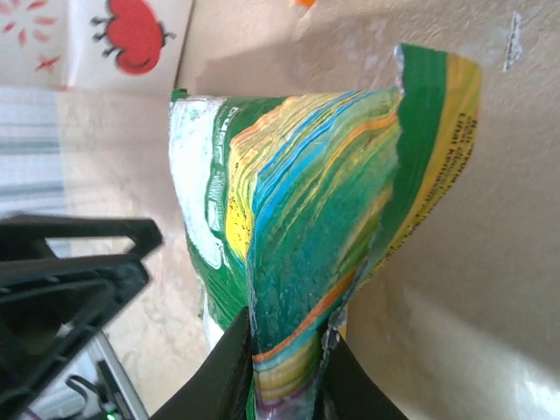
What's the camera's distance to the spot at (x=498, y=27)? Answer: 7.9 centimeters
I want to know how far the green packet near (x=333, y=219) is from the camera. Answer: 6.7 centimeters
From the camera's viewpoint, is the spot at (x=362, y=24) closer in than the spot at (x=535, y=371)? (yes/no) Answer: no
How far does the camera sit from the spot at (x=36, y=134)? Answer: 53.9 centimeters
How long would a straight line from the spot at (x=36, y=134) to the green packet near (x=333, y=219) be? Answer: 62.5 centimeters
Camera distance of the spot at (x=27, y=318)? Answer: 12.4 centimeters
